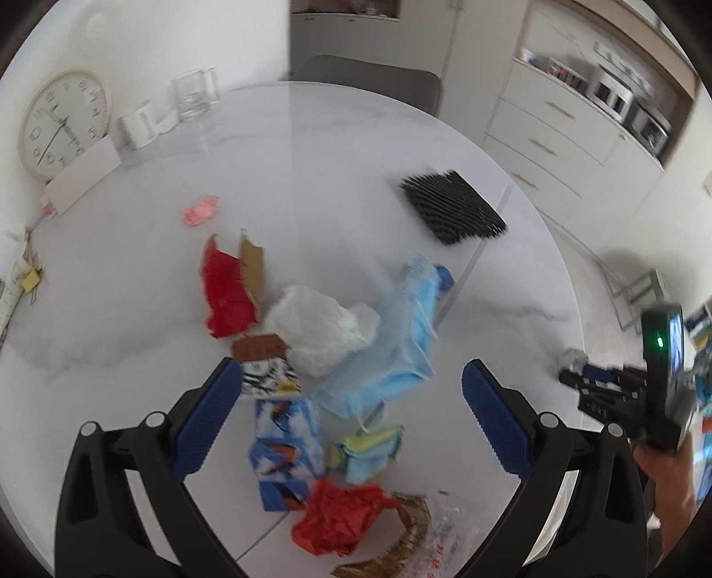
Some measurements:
How far would I have to move to get from the blue printed carton at (x=287, y=445) to the crumpled red wrapper at (x=336, y=518) in a straight line? Use a full sentence.
In the real scene, the blue printed carton at (x=287, y=445) and the crumpled red wrapper at (x=336, y=518) are separated by 6.3 centimeters, point to point.
Let me check the distance from the blue face mask at (x=392, y=351) to the yellow-blue scrap at (x=367, y=451). Use a full sentence.
Taking depth into account, the blue face mask at (x=392, y=351) and the yellow-blue scrap at (x=367, y=451) are 8.3 centimeters apart.
From where the camera is, is the blue face mask at (x=392, y=351) the more distant one compared to the yellow-blue scrap at (x=367, y=451)?
yes
Which lies at the greater depth: the crumpled red wrapper at (x=336, y=518) or the pink scrap at (x=200, y=211)? Use a full sentence.
Measured from the camera, the farther of the crumpled red wrapper at (x=336, y=518) and the pink scrap at (x=200, y=211) is the pink scrap.
How far into the scene is the white plastic wad at (x=323, y=327), counting from the camera? Use a full sentence.
From where the picture was taken, the white plastic wad at (x=323, y=327) is about 23.7 centimeters away.
I want to know how far the pink scrap at (x=200, y=211) is from pixel (x=441, y=146). Use a full sentence.
The distance separating the pink scrap at (x=200, y=211) and pixel (x=441, y=146) is roughly 42.5 centimeters.
Compute the depth of pixel (x=305, y=229) in camera coordinates. Use a full sentence.
From the lens, pixel (x=305, y=229) is about 30.3 centimeters away.
